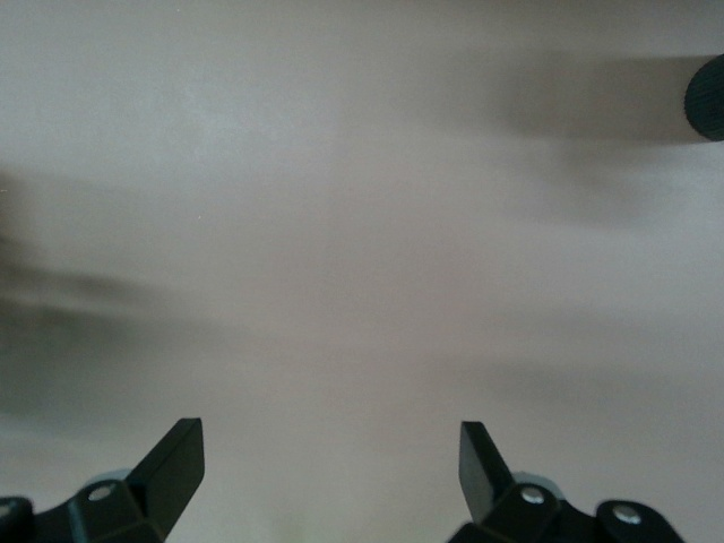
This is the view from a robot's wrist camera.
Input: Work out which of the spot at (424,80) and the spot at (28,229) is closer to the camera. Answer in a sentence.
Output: In the depth comparison of the spot at (424,80) and the spot at (28,229), the closer one is the spot at (424,80).
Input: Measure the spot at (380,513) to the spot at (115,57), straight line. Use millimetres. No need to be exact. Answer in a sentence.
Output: The distance from the spot at (380,513) to the spot at (115,57) is 713 millimeters.
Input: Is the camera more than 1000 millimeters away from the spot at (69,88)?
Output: No.
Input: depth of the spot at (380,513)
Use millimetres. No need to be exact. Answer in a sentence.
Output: The spot at (380,513) appears at a camera distance of 632 millimeters.
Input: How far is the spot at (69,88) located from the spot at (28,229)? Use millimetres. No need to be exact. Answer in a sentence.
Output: Going straight from the spot at (69,88) to the spot at (28,229) covers 200 millimeters.
